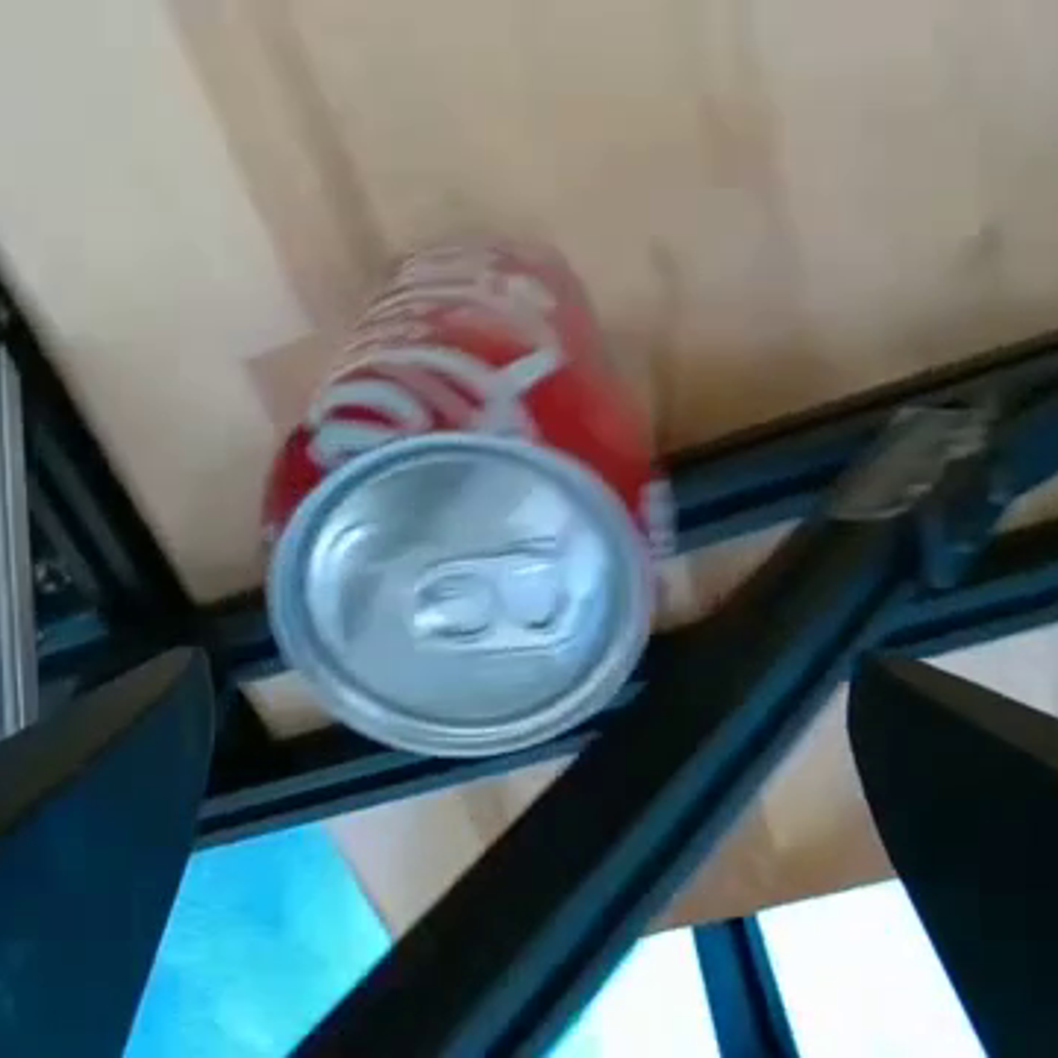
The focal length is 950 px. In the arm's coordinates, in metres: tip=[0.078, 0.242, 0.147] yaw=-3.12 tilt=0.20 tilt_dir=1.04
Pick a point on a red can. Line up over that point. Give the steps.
Red can: pixel (462, 559)
Where the gripper would land: (559, 541)
Error right in the image ≈ -0.014 m
Error up in the image ≈ -0.003 m
Image right, in the arm's axes = (cos(yaw), sin(yaw)) = (cos(-3.12), sin(-3.12)) = (-1.000, -0.022)
Image up, in the arm's axes = (-sin(yaw), cos(yaw)) = (0.022, -1.000)
Move = error right × image right + error up × image up = -0.014 × (-1.000, -0.022) + (-0.003) × (0.022, -1.000) = (0.014, 0.003) m
New position = tip + move = (0.078, 0.242) + (0.014, 0.003) = (0.092, 0.245) m
Length of the move = √(0.014² + 0.003²) = 0.014 m
Lined up to begin with (within 0.02 m)? 0.014 < 0.02, so yes
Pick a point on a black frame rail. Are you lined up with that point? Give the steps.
Black frame rail: pixel (700, 733)
Where the gripper would land: (559, 541)
Error right in the image ≈ 0.026 m
Error up in the image ≈ -0.038 m
Image right, in the arm's axes = (cos(yaw), sin(yaw)) = (cos(-3.12), sin(-3.12)) = (-1.000, -0.022)
Image up, in the arm's axes = (-sin(yaw), cos(yaw)) = (0.022, -1.000)
Move = error right × image right + error up × image up = 0.026 × (-1.000, -0.022) + (-0.038) × (0.022, -1.000) = (-0.027, 0.037) m
New position = tip + move = (0.078, 0.242) + (-0.027, 0.037) = (0.051, 0.279) m
Length of the move = √((-0.027)² + 0.037²) = 0.046 m
Lined up (within 0.02 m)? 0.046 ≥ 0.02, so no
